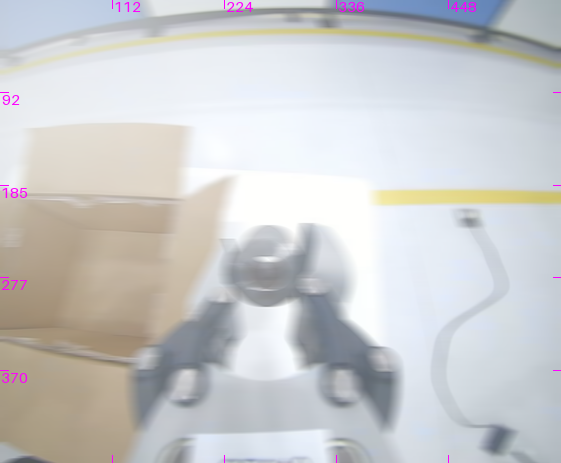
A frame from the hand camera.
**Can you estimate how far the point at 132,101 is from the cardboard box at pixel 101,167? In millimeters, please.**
1571 millimetres.

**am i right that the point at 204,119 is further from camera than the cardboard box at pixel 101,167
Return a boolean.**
True

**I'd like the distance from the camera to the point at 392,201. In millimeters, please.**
1119 millimetres.

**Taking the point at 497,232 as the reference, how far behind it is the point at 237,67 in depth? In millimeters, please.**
440 millimetres.

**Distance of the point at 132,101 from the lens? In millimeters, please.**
1439 millimetres.

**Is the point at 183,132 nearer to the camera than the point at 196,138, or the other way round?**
The point at 183,132.

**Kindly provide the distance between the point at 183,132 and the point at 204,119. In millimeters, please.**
1224 millimetres.

